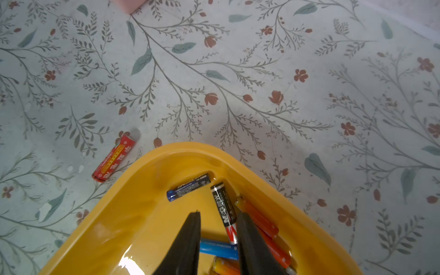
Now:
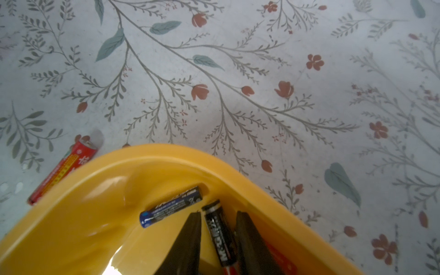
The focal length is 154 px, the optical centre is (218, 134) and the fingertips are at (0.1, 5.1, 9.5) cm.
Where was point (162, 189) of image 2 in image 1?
[182, 174]
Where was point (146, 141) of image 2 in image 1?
[171, 136]
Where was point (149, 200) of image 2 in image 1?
[173, 182]
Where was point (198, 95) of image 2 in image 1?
[209, 101]
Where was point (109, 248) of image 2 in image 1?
[145, 216]
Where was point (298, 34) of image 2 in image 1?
[288, 53]
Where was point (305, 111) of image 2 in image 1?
[292, 114]
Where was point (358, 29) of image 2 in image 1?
[337, 49]
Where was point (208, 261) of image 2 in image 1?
[214, 229]
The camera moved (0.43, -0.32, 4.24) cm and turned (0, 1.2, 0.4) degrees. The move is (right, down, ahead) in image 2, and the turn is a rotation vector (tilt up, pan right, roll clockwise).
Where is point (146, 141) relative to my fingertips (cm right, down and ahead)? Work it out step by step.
In image 1: (171, 136)
Lens distortion: small
Without the rotation = (171, 136) rotated by (0, -1.2, -0.4) degrees = (167, 136)
Shift in x = 167 - 146 = 21 px
Pixels from centre = 167 - 218 = -51 px
Depth = (focal length * move right - pixels from centre * move ahead) / shift = (154 * 0.43 - (-51) * 4.24) / 21 = (66.22 - (-216.24)) / 21 = 282.46 / 21 = 13.5 cm
Right of the camera = (x - centre x) * depth / focal length = (146 - 218) * 13.5 / 154 = -6.3 cm
Down from the camera = (y - centre y) * depth / focal length = (141 - 134) * 13.5 / 154 = 0.6 cm
From the fingertips = (right, down, depth) - fingertips = (-6.3, 0.6, 13.5) - (0.1, 5.1, 9.5) = (-6.4, -4.5, 4.0) cm
Between the fingers? no
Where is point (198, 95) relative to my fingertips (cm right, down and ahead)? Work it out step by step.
In image 1: (209, 101)
Lens distortion: small
Without the rotation = (209, 101) rotated by (0, -1.2, -0.4) degrees = (206, 101)
Shift in x = 206 - 198 = 8 px, too small to triangulate
Depth by eye ~ 13.8 cm
Right of the camera ~ -1.8 cm
Down from the camera ~ -3.3 cm
From the fingertips = (right, down, depth) - fingertips = (-1.8, -3.3, 13.8) - (0.1, 5.1, 9.5) = (-1.9, -8.4, 4.3) cm
Between the fingers? no
